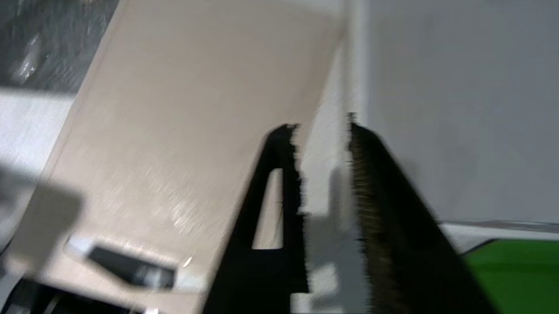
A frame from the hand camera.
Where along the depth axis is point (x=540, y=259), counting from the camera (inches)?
16.2 inches

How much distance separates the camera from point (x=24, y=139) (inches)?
16.0 inches

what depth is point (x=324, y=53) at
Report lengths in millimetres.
426 millimetres

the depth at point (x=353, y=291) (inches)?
16.3 inches

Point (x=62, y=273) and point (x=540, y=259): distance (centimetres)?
51.5 centimetres

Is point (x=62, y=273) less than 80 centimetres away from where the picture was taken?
Yes

